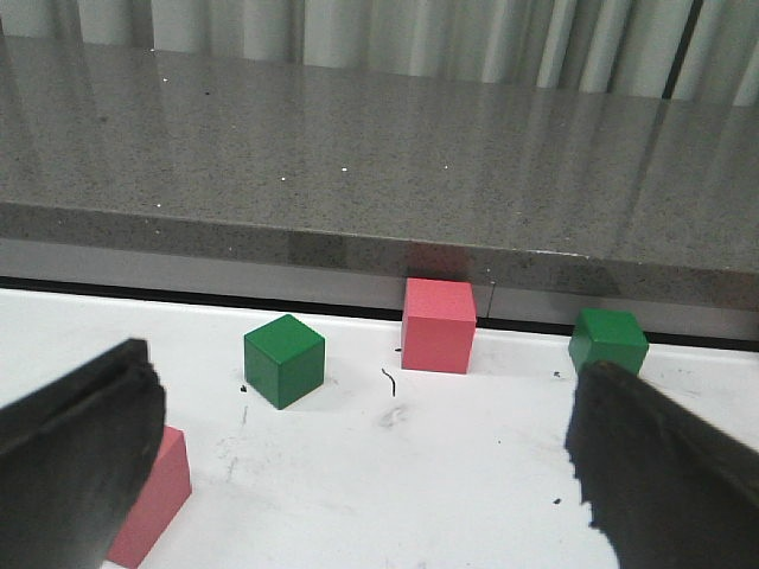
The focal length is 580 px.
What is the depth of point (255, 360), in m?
0.466
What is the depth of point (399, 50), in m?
1.073
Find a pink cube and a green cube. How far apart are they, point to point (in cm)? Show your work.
Pink cube: pixel (439, 308), depth ≈ 50.2 cm
Green cube: pixel (282, 350), depth ≈ 45.6 cm
Offset in the image plane ≈ 13.1 cm
Depth offset = 50.2 − 45.6 = 4.6 cm
Straight-line distance = √(offset in the image plane² + depth offset²) = √(13.1² + 4.6²) = 13.9 cm
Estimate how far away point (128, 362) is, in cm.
9.1
